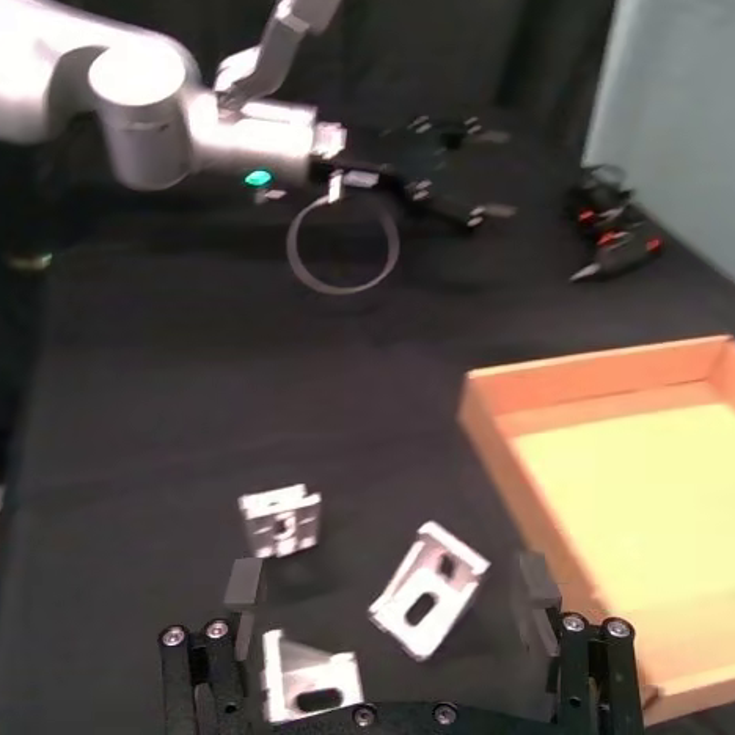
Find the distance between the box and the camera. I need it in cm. The distance between the lens and the box is 38 cm.
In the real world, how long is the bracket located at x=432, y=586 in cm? Along its longest axis, the bracket located at x=432, y=586 measures 6 cm.
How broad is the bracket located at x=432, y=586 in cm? Edge to edge, the bracket located at x=432, y=586 spans 4 cm.
